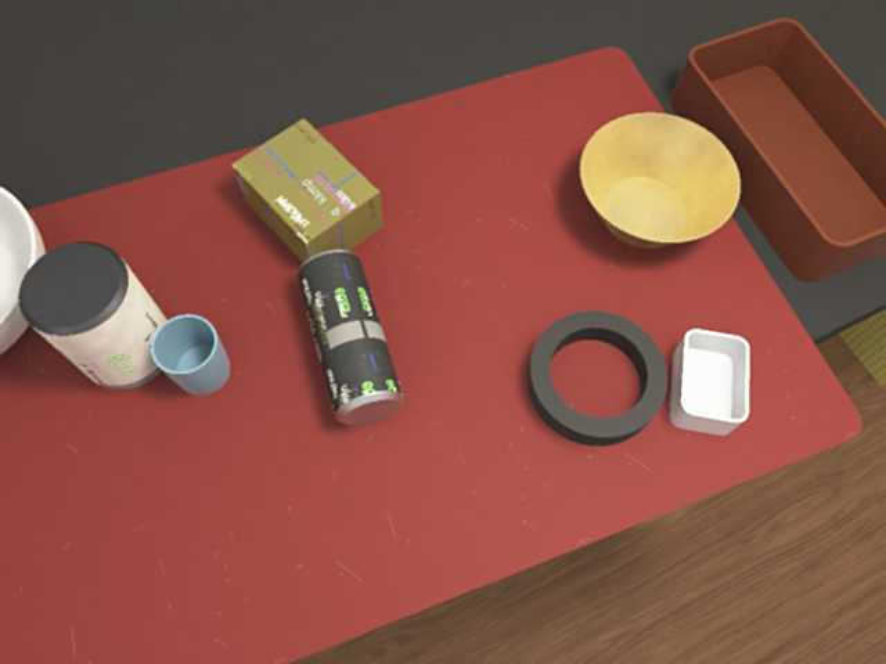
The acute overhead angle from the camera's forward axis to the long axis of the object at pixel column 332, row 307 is 19 deg.
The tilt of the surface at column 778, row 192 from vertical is 1 deg.
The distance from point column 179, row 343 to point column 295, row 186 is 6.2 in.
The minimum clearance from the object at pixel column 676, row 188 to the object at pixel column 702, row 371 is 2.8 in.
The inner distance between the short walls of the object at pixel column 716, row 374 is 2.7 in.
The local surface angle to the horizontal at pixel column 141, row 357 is 90 deg.
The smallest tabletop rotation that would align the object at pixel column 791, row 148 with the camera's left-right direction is 67 deg.
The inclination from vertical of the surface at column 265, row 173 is 90 deg.
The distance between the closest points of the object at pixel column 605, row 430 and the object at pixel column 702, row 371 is 0.4 in.
